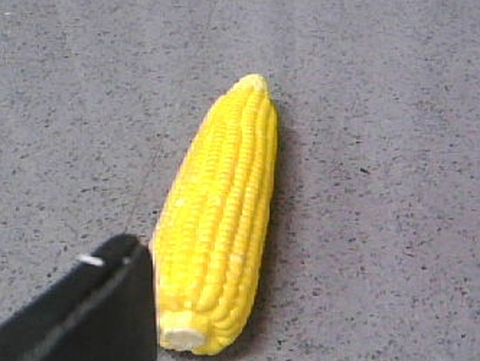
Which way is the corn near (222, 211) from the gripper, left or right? left
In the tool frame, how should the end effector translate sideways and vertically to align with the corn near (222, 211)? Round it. left 2 inches and down 4 inches
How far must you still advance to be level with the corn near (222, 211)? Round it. 7 inches
